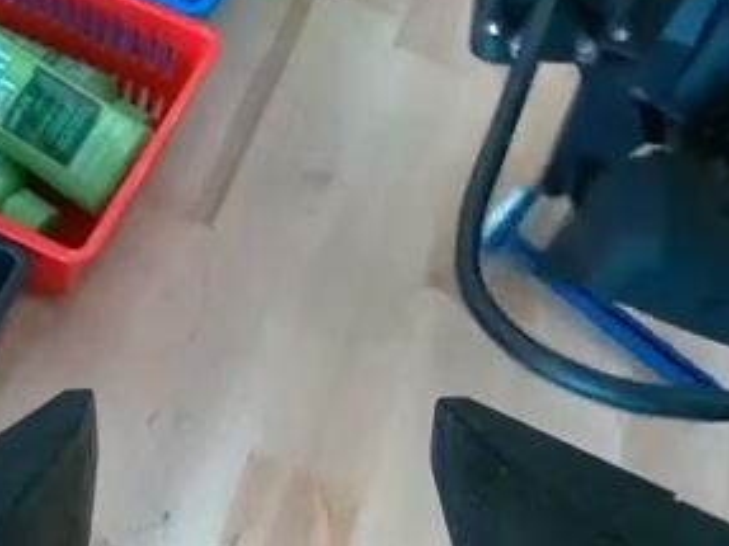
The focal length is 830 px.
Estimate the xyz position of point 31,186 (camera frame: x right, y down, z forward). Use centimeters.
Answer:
(-12.2, -3.2, 28.6)

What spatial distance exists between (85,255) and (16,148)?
0.06m

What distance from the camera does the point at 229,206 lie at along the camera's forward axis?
336mm

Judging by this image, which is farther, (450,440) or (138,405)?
(138,405)

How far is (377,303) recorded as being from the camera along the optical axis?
336 millimetres

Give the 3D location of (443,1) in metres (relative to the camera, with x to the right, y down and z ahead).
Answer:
(0.037, -0.137, 0.434)

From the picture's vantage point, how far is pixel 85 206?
0.28m

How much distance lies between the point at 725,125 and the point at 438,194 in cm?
12.3

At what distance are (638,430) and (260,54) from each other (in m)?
0.23

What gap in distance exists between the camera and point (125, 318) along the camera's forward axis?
297 mm

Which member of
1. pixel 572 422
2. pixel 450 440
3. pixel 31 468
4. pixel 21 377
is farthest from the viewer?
pixel 572 422

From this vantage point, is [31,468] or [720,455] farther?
[720,455]

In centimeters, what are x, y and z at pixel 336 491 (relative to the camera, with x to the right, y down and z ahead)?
(-1.1, 7.7, 29.3)

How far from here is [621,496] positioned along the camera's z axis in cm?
8.1

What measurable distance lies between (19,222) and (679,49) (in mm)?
218

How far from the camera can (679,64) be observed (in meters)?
0.27

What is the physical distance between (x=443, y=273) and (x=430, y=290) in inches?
0.44

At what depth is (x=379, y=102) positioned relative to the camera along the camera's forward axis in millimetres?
388

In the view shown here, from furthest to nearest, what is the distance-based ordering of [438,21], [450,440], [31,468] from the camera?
[438,21] → [450,440] → [31,468]

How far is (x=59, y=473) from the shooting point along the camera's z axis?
8.0 cm

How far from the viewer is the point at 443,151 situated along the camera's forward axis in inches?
15.18

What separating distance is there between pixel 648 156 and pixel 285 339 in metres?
0.14

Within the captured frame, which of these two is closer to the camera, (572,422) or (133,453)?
(133,453)
